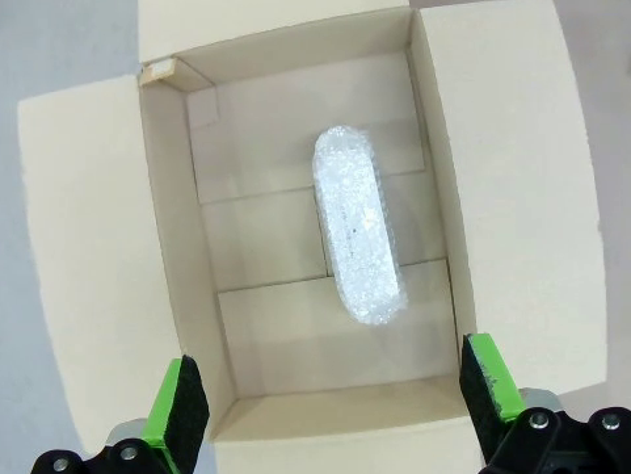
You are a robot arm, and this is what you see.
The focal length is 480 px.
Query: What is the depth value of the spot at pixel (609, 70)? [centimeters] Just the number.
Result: 42.5
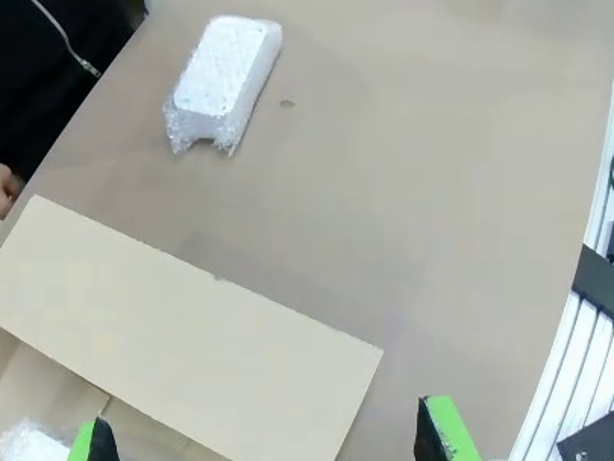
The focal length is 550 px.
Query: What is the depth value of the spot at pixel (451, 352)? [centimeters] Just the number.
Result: 49.7
